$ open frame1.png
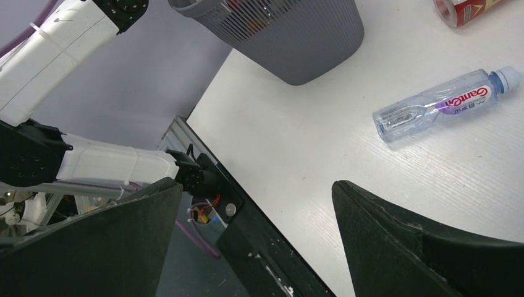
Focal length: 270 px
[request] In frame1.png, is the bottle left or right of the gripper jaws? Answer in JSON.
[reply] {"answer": "right"}
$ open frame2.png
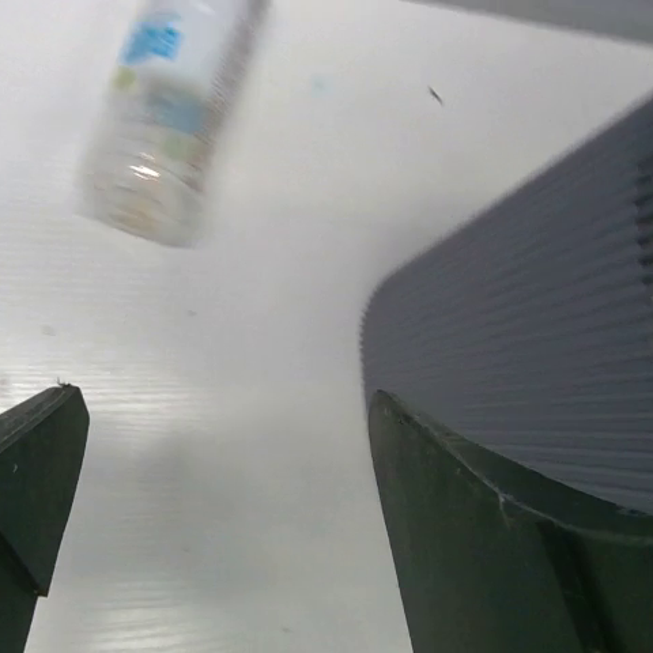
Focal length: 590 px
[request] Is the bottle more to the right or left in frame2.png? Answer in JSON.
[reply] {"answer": "left"}
